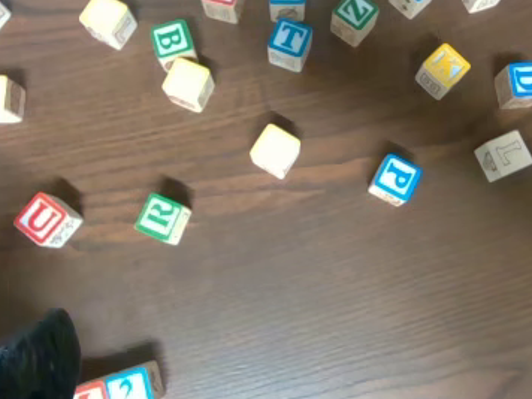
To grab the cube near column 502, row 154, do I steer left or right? right
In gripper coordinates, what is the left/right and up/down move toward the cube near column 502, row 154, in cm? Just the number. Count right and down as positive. (15.0, 8.1)
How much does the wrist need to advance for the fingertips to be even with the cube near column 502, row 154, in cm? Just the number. 28.9
